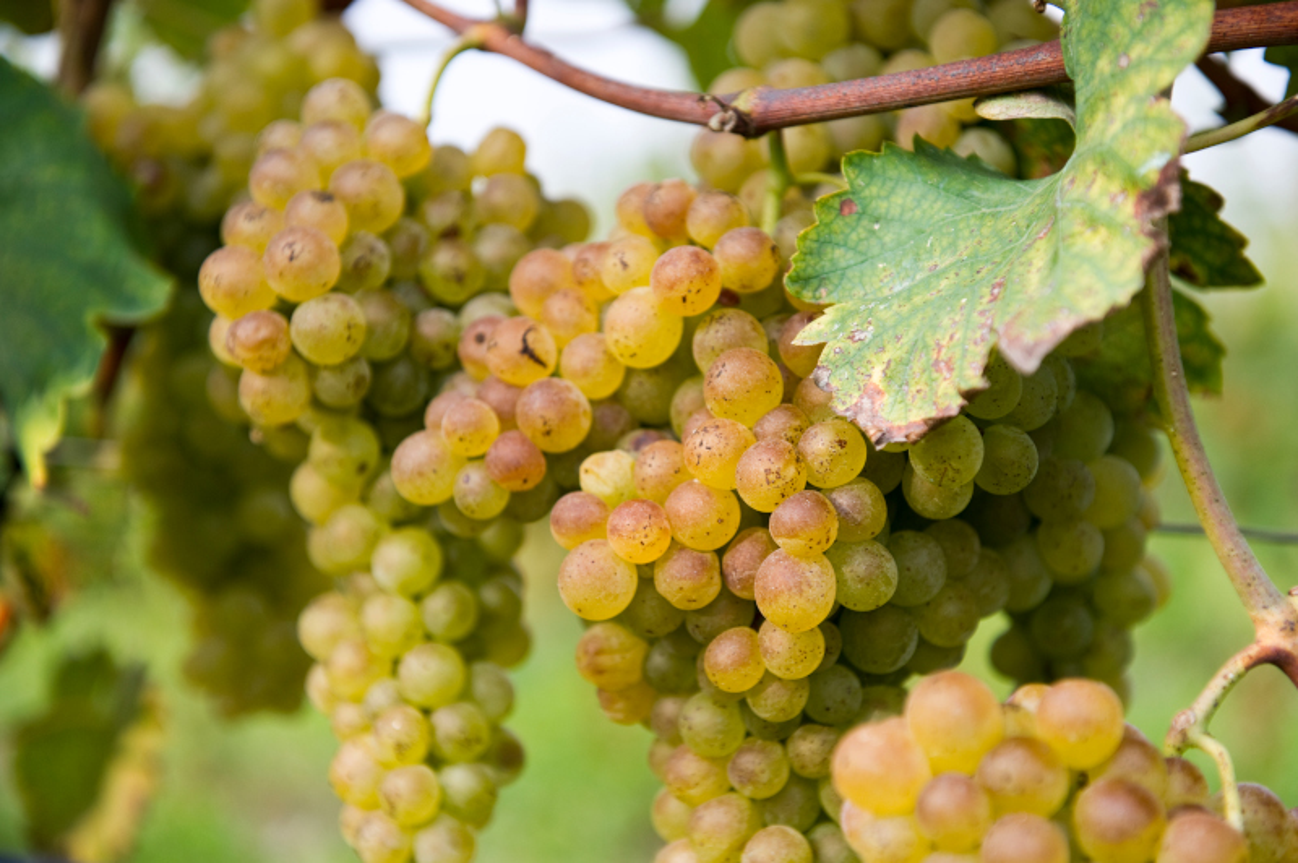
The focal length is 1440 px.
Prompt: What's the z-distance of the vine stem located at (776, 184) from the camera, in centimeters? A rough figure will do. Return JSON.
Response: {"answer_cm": 27}

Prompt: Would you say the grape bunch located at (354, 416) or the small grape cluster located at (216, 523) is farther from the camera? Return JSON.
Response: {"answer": "small grape cluster"}

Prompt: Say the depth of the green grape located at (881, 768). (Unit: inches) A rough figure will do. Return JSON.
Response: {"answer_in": 8}

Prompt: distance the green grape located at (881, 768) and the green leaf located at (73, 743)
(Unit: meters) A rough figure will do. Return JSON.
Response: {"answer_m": 0.32}

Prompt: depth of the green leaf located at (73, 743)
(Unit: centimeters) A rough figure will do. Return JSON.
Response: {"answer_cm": 45}

